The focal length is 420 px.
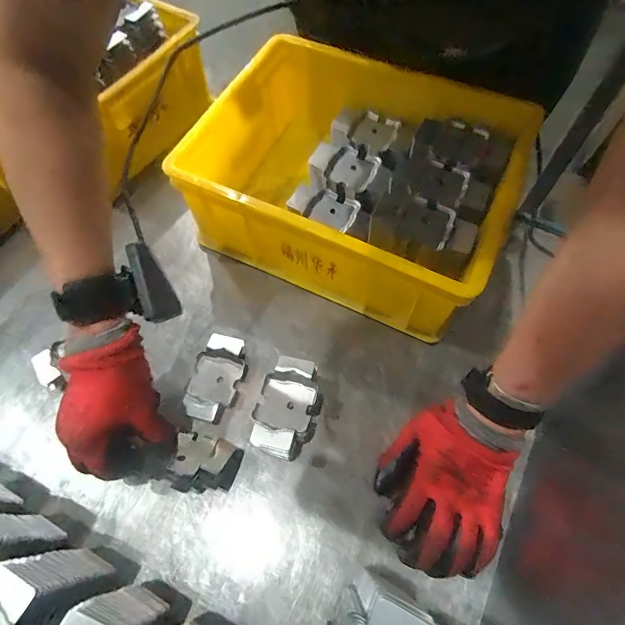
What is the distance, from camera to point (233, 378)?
447 mm

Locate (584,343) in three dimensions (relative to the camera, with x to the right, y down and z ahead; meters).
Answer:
(0.186, 0.021, 0.288)

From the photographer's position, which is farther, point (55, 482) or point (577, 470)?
point (55, 482)

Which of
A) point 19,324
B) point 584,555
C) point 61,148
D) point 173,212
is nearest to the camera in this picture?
point 584,555

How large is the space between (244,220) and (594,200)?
12.21 inches

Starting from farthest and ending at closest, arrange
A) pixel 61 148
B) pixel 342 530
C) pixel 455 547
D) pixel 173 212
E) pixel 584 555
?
1. pixel 173 212
2. pixel 342 530
3. pixel 455 547
4. pixel 61 148
5. pixel 584 555

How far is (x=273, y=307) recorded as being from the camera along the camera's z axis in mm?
502

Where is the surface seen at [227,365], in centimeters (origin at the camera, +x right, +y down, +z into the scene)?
(-9.1, 5.6, 45.2)

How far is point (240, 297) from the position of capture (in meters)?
0.50

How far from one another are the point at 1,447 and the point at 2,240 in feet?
0.88

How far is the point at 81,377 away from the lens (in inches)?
13.13

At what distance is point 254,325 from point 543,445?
1.043 feet

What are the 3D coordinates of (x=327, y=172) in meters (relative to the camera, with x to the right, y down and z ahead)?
(0.018, -0.168, 0.508)

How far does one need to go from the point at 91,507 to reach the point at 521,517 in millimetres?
396

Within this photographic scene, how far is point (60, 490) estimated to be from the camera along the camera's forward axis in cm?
40.7

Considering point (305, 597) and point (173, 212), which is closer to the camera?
point (305, 597)

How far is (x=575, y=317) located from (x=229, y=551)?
0.35 metres

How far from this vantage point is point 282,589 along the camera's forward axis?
370 mm

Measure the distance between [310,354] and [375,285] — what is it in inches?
4.25

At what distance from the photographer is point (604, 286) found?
0.882 feet

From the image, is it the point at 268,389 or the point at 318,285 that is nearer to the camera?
the point at 268,389

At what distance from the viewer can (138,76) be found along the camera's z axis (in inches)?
19.63

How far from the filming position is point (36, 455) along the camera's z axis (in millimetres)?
418
